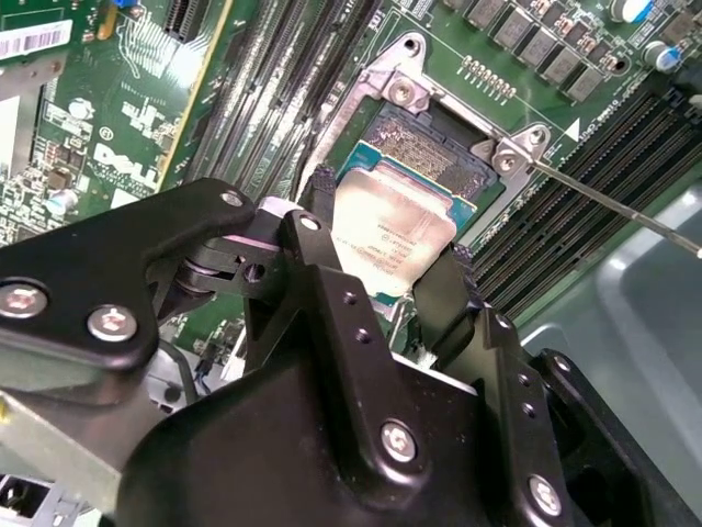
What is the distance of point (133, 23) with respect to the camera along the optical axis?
145 mm

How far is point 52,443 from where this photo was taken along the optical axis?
0.06 m

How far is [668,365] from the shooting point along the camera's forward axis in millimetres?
145

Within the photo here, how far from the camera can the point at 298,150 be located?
0.541ft

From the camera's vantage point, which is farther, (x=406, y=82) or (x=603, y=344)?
(x=603, y=344)

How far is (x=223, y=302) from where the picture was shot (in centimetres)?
21.7

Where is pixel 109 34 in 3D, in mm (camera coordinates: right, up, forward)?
(-79, 74, 141)

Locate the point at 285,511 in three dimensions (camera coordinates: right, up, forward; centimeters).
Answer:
(-0.8, -3.1, 5.3)

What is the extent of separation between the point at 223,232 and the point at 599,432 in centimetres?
9.3

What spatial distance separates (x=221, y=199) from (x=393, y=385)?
59 mm

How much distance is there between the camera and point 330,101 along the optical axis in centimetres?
15.4

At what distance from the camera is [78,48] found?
15.0 cm

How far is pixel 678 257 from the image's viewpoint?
0.16m

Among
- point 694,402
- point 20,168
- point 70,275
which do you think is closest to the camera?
point 70,275

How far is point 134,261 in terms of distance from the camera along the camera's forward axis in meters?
0.07

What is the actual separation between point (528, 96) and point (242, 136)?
103 mm

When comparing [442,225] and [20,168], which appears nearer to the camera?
[442,225]

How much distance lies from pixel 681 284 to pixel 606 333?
0.03 meters

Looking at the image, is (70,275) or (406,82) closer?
(70,275)

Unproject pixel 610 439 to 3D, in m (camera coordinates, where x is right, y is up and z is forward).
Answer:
(0.055, -0.037, 0.090)

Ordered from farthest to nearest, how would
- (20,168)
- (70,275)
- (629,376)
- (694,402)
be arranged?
(20,168)
(629,376)
(694,402)
(70,275)

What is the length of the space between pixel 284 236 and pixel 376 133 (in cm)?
6.9

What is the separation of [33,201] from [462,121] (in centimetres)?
18.4
